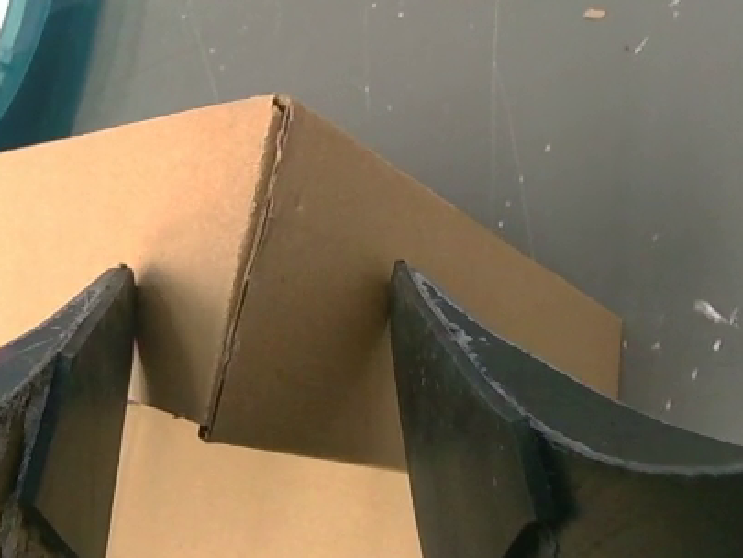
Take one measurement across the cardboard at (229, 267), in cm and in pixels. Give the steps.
Physical size ≈ 6.0 cm
Opposite edges: (190, 417), (274, 97)
Apparent size = √((274 − 190)² + (417 − 97)²) = 331 px
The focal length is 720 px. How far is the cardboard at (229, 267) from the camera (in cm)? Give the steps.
Depth = focal length × physical size / apparent size = 720 × 6.0 / 331 = 13.1 cm
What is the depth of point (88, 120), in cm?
55.3
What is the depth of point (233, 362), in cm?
12.5
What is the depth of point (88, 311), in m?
0.12
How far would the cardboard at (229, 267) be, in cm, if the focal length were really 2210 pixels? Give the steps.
Depth = focal length × physical size / apparent size = 2210 × 6.0 / 331 = 40.1 cm
